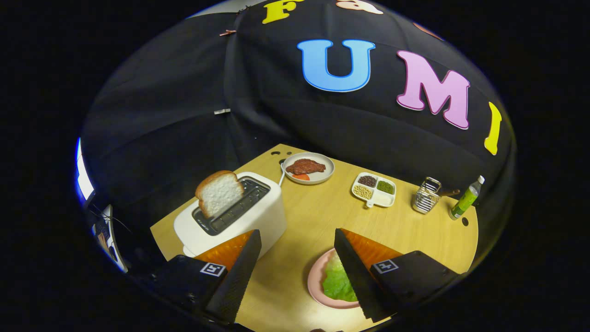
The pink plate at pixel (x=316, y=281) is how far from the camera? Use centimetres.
Depth: 24.4 cm.
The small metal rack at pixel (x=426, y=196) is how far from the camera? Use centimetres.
Depth: 37.3 cm.
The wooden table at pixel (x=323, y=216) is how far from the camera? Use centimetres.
Depth: 41.1 cm.
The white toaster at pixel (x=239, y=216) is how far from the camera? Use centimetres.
Depth: 22.5 cm.
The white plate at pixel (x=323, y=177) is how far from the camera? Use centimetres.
Depth: 56.6 cm.
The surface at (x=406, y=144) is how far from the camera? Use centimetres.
Depth: 50.4 cm.
